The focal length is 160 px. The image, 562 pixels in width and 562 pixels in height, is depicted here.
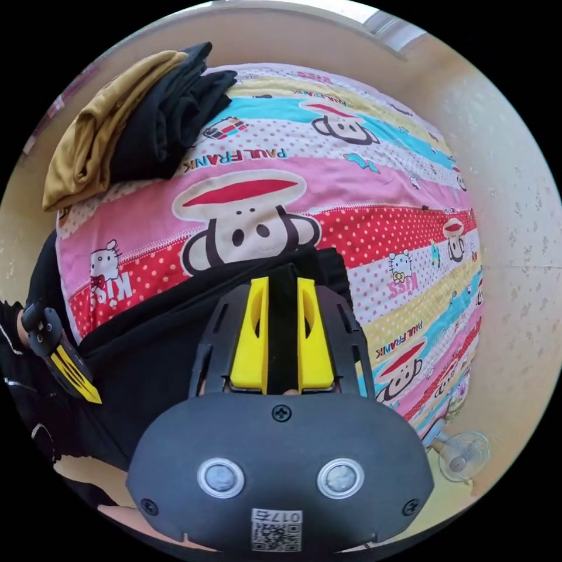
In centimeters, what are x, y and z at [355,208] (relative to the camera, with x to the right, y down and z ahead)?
(14.2, -14.8, 27.2)

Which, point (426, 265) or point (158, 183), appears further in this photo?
point (426, 265)

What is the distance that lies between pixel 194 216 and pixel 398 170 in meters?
0.516

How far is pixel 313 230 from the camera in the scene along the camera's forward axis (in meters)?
0.254

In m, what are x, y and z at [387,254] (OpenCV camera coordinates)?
(0.223, -0.066, 0.295)

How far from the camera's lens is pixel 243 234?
9.11 inches

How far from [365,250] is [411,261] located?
159 mm

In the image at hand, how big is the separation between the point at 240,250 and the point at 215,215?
68mm

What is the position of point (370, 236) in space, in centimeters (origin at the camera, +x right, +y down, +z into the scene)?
(17.7, -9.7, 28.3)

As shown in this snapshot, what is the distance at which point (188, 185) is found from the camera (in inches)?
8.08

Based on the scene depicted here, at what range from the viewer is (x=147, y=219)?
0.195m

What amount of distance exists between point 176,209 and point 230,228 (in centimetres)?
9.3

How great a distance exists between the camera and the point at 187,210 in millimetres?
210

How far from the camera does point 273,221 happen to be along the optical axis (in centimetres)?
24.1

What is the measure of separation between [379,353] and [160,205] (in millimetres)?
497

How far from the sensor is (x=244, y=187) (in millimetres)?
228

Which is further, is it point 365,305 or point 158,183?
point 365,305

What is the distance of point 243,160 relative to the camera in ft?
0.731

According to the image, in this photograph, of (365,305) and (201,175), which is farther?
(365,305)

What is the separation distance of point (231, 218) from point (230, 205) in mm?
20

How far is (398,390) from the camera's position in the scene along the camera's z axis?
0.335m
